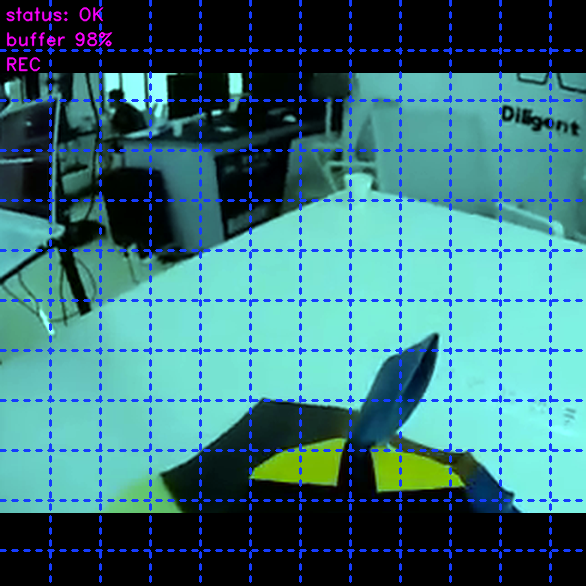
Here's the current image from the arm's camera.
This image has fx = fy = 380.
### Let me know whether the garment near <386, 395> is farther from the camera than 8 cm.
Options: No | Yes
Yes

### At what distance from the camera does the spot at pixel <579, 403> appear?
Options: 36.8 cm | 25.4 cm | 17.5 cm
36.8 cm

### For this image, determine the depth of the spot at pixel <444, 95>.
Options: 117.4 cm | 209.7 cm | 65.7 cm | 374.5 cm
209.7 cm

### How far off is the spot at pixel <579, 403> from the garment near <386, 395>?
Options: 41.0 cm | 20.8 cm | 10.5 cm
41.0 cm

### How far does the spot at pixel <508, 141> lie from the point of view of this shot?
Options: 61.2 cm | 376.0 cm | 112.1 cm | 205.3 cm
205.3 cm

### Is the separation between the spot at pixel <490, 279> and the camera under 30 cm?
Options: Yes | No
No

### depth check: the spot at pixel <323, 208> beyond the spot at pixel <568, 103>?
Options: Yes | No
No

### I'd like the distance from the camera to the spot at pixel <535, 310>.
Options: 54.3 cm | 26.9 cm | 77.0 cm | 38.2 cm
54.3 cm

